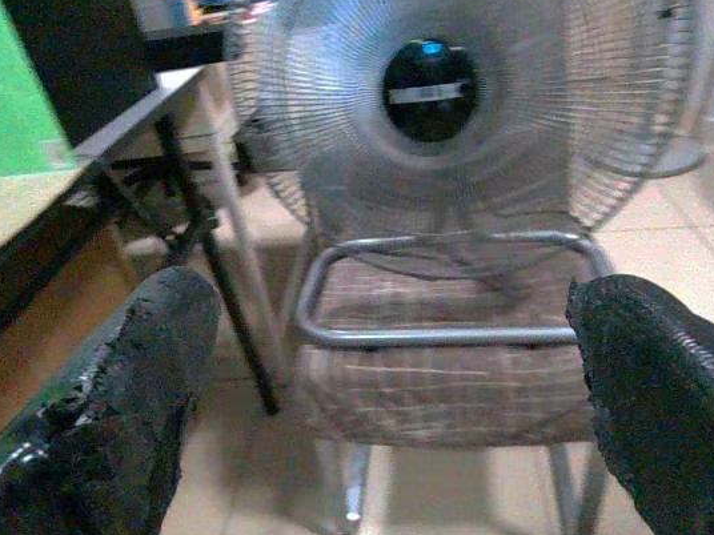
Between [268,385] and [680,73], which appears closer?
[680,73]

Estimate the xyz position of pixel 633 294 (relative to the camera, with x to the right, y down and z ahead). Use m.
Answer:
(0.042, 0.004, 0.083)

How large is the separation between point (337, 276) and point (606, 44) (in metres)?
0.434

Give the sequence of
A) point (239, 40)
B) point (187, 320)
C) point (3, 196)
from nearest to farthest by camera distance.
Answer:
1. point (187, 320)
2. point (3, 196)
3. point (239, 40)

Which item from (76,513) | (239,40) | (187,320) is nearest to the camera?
(76,513)

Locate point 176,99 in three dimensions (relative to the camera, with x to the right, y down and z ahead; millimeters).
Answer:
(-247, -230, 731)

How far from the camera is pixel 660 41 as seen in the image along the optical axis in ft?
1.451

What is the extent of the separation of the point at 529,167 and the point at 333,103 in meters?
0.203

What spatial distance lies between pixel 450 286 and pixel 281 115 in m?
0.298

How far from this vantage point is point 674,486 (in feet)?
0.235

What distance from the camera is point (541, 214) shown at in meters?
0.565

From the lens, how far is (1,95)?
17.79 inches

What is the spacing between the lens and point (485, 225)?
0.596 m

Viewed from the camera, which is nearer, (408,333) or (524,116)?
(524,116)

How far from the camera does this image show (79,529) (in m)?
0.062

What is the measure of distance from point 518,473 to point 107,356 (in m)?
0.932

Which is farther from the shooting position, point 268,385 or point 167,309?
point 268,385

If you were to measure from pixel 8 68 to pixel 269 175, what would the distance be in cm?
26.1

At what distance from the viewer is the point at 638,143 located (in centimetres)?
49.3

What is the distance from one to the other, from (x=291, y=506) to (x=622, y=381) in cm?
92.4

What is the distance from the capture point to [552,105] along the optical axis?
1.575ft

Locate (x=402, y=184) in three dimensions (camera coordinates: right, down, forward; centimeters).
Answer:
(4.7, -8.6, 55.7)

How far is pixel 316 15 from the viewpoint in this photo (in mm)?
506
